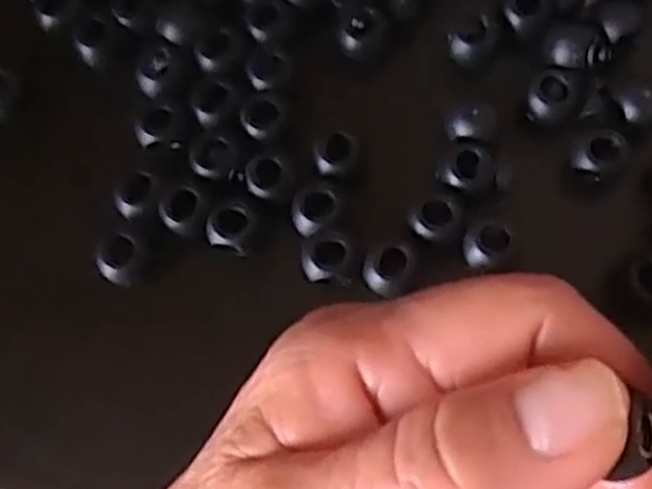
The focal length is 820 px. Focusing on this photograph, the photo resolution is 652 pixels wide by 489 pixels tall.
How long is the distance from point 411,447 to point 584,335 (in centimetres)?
3.9

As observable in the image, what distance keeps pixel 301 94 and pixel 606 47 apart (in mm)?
84

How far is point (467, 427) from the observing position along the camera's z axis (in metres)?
0.124

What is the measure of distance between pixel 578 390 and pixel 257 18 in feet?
0.503

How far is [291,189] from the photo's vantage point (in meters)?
0.218

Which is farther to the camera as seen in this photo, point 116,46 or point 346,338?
point 116,46

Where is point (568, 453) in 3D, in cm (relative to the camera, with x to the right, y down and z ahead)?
(3.6, 3.1, 12.0)

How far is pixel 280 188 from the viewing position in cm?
21.8

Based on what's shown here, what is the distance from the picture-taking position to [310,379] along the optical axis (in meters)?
0.143

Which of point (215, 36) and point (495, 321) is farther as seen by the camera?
point (215, 36)

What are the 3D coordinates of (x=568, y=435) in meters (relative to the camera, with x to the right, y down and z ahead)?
(0.036, 0.028, 0.121)

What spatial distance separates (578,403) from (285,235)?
11.2 cm

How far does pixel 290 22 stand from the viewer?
235 mm

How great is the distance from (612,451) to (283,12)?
160 millimetres

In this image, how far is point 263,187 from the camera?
0.220 m

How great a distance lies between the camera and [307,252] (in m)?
0.214

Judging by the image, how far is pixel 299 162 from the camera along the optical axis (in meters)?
0.220

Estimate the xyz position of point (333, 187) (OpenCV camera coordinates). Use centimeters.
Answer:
(0.2, -1.5, 22.0)

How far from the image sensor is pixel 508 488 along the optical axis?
0.120 m

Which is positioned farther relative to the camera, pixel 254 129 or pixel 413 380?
pixel 254 129

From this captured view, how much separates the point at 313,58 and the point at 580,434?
0.144 meters
